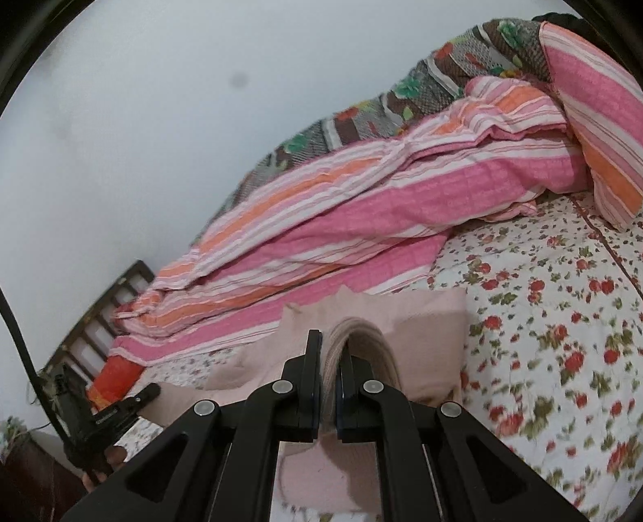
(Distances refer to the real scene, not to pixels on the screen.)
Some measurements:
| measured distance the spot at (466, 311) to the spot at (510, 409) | 13.5 centimeters |
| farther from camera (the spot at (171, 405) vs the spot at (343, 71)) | the spot at (343, 71) |
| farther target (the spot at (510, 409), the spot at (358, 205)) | the spot at (358, 205) |
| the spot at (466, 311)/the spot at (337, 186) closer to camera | the spot at (466, 311) |
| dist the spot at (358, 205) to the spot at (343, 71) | 35.8 centimeters |
